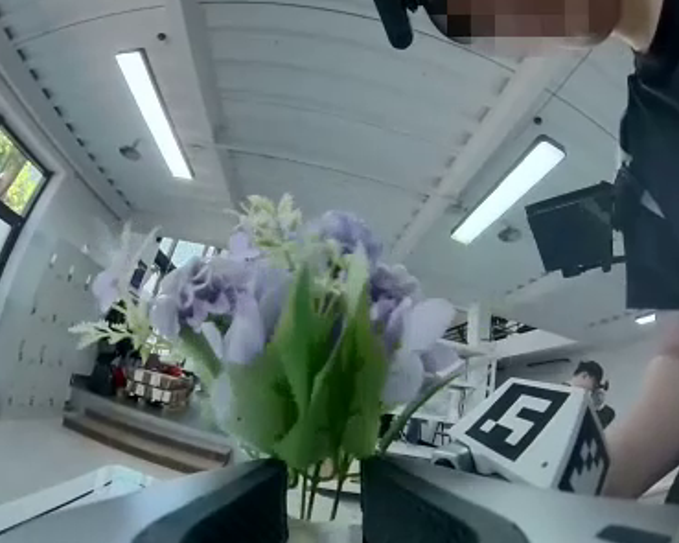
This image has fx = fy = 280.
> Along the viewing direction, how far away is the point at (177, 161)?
1.99 metres
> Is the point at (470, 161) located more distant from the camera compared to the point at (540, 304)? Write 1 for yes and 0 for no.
0
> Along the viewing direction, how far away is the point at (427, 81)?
1.55 metres
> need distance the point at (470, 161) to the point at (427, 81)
0.59 metres
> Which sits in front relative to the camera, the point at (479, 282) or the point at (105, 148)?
the point at (105, 148)
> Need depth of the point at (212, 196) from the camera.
3.01 metres
